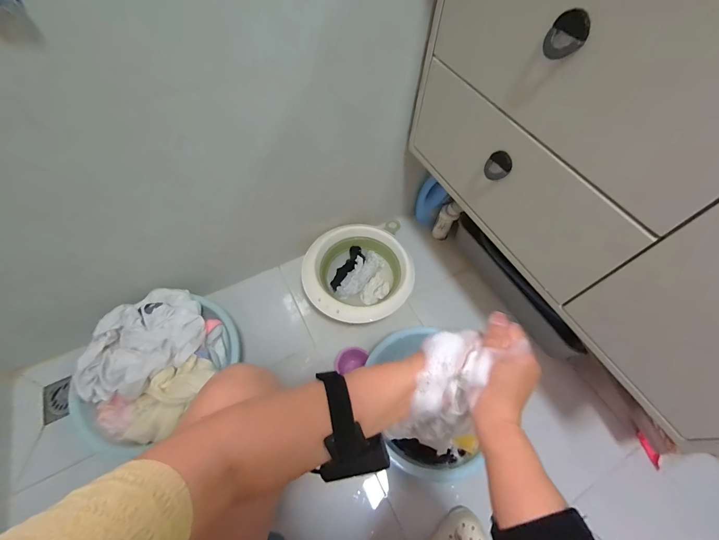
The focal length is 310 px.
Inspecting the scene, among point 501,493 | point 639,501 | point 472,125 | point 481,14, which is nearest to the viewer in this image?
point 501,493

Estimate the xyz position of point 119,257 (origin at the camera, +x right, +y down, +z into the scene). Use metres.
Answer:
(-0.429, -0.023, 0.548)

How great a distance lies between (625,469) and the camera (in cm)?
71.9

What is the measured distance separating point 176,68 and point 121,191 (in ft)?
0.67

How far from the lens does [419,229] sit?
3.455 ft

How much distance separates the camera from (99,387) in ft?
2.14

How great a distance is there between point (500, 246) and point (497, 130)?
0.22 m

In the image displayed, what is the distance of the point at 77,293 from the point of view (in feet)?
1.70

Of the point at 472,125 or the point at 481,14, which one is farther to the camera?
the point at 472,125

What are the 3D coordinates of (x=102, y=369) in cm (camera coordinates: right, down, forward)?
(-53.2, 20.7, 63.7)

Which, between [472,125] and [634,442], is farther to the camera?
[634,442]

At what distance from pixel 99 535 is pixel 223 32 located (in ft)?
1.89

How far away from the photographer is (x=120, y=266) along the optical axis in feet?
1.85

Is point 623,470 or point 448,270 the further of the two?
point 448,270

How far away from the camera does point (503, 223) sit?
589 millimetres

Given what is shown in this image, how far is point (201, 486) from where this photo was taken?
0.765ft

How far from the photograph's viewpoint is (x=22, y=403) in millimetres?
745

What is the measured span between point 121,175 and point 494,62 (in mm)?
604

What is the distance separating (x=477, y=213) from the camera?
62.7 cm

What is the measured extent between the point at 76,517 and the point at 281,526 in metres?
0.59

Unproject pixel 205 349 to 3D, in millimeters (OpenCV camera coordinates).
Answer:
(-349, 180, 695)

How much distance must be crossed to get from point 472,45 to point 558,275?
0.42 m

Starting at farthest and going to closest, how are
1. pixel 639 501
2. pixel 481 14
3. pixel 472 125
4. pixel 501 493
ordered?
1. pixel 639 501
2. pixel 472 125
3. pixel 481 14
4. pixel 501 493
